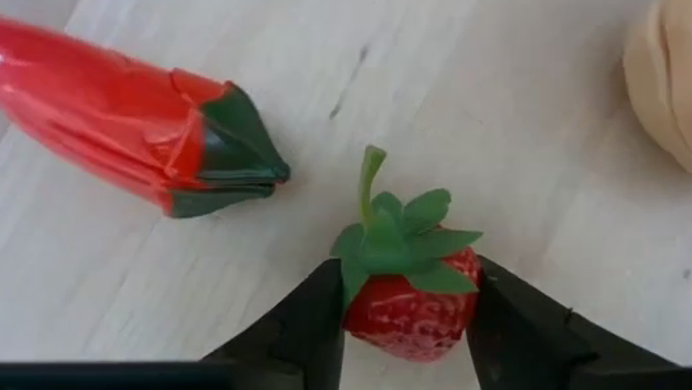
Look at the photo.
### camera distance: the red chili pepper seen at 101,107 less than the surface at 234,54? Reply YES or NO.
YES

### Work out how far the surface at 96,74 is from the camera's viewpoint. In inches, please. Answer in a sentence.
The surface at 96,74 sits about 3.3 inches away.

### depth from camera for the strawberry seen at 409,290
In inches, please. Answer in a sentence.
Its depth is about 3.3 inches.

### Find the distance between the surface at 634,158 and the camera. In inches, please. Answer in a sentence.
The depth is 4.3 inches.

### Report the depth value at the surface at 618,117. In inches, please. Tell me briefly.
About 4.3 inches from the camera.

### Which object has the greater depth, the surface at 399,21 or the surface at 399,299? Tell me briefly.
The surface at 399,21, by depth.

